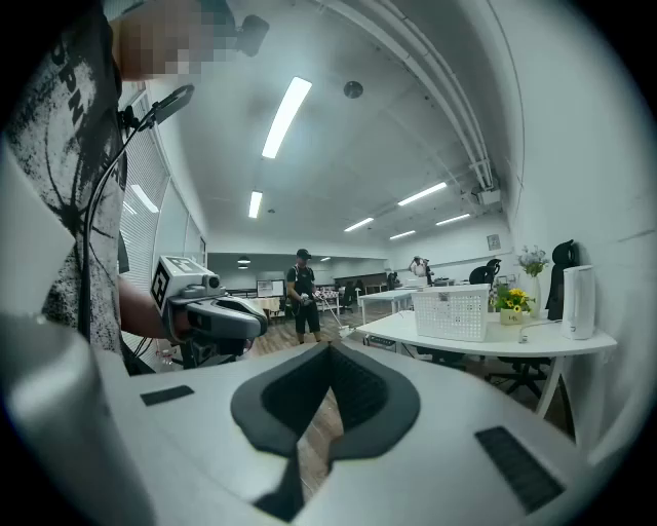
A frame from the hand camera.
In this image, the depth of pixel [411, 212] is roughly 538.9cm.
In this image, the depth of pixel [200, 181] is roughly 292.3cm.
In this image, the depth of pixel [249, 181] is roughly 340.9cm.
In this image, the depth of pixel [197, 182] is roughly 288.0cm.
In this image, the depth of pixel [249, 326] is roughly 15.8cm.
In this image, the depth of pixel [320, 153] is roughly 284.7cm.
